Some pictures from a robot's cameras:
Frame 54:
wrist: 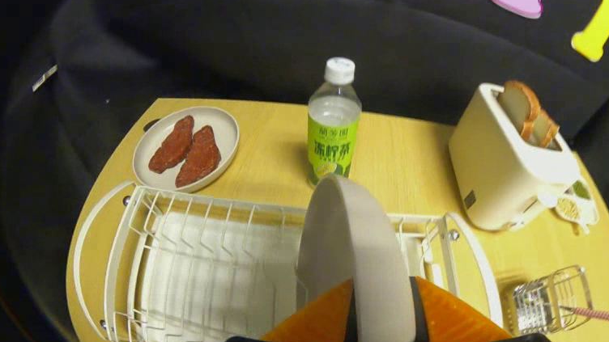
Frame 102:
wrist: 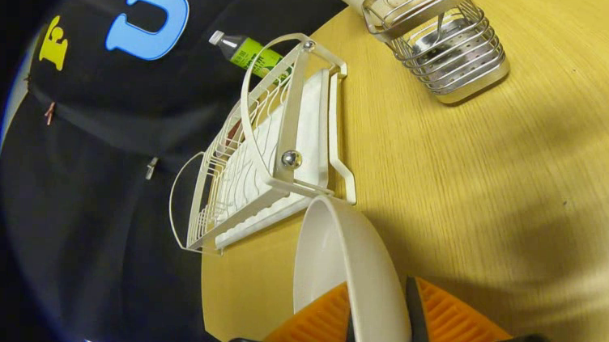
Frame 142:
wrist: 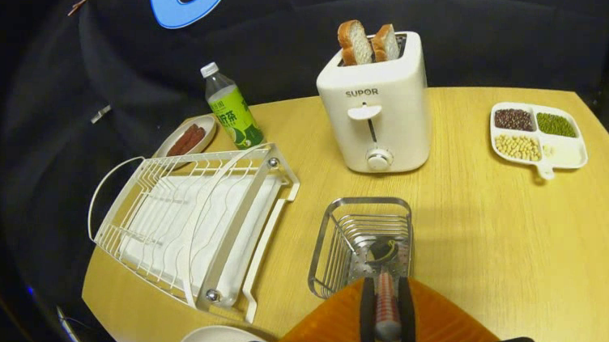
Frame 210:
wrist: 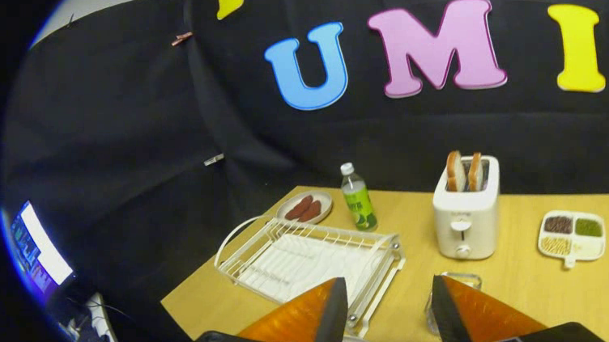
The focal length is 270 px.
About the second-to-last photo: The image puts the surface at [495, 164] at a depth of 292 millimeters.
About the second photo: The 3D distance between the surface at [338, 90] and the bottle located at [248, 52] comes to 237 millimeters.
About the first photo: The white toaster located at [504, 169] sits 254 millimeters from the camera.
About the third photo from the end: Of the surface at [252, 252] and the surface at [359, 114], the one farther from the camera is the surface at [252, 252].
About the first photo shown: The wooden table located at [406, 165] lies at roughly 418 millimeters from the camera.
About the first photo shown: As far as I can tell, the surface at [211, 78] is 553 millimeters from the camera.
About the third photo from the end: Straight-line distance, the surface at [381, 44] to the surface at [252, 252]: 399 millimeters.
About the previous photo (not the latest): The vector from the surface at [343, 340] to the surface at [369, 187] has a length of 288 millimeters.
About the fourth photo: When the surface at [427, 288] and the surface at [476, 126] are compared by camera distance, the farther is the surface at [476, 126].
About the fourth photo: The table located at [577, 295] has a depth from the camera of 217 millimeters.
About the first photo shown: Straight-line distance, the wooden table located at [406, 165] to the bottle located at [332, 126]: 199 millimeters.
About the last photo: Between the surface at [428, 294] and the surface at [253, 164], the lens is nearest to the surface at [428, 294].
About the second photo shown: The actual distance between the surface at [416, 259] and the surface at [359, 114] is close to 191 millimeters.
